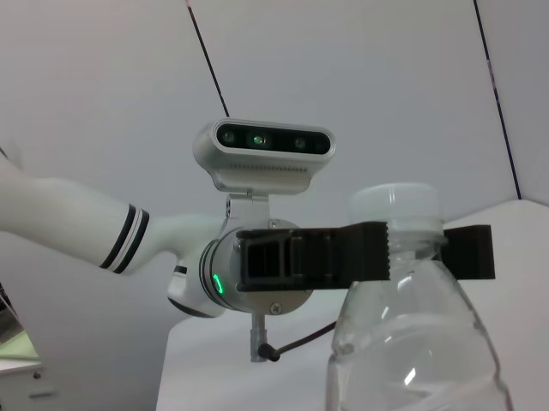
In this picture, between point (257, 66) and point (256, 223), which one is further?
point (257, 66)

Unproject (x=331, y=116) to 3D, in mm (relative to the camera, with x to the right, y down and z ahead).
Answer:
(78, -139, 793)

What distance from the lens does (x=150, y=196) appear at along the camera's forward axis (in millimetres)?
785

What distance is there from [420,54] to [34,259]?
0.653 metres

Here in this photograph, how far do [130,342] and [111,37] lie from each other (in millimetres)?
465

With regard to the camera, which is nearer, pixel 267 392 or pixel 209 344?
pixel 267 392

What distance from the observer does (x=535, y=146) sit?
2.516ft

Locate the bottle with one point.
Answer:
(412, 343)

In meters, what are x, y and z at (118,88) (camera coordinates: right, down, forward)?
(-0.230, -0.168, 0.744)

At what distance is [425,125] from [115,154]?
472 millimetres

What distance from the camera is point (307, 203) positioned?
2.704 ft

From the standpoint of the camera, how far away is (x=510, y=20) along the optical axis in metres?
0.709

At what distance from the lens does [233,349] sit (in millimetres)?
668

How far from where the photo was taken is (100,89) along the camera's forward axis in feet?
2.431

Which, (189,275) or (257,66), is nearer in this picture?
(189,275)

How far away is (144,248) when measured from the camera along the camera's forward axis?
400 millimetres

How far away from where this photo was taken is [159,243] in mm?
403

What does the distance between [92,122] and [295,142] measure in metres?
0.504
